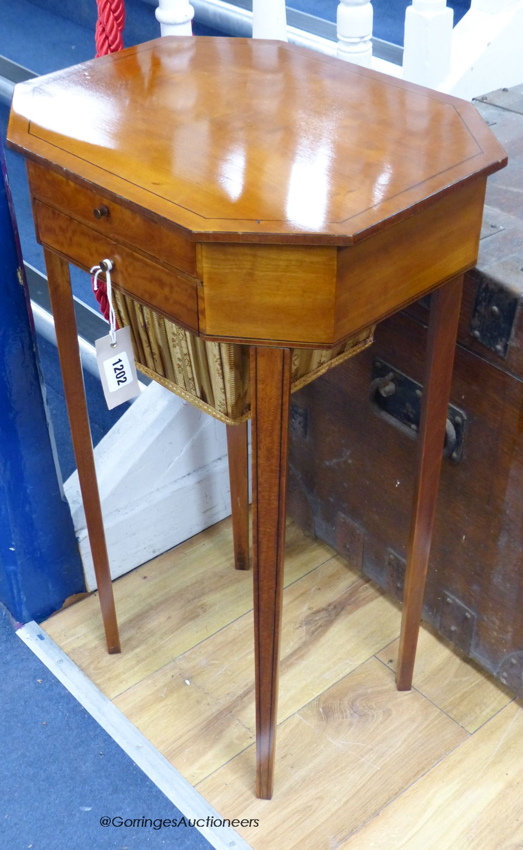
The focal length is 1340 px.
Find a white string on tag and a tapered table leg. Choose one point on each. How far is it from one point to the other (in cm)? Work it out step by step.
White string on tag: pixel (111, 312), depth ≈ 140.5 cm
Tapered table leg: pixel (268, 538), depth ≈ 143.4 cm
Difference across the image ≈ 29.1 cm
Depth difference = 143.4 - 140.5 = 2.9 cm
Straight-line distance = √(difference across the image² + depth difference²) = √(29.1² + 2.9²) = 29.2 cm
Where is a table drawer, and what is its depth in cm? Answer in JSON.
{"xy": [112, 218], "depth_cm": 132.3}
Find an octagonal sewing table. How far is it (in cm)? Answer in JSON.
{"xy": [259, 246], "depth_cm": 124.0}
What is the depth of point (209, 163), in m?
1.31
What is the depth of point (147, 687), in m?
1.83
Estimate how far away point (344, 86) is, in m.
1.46
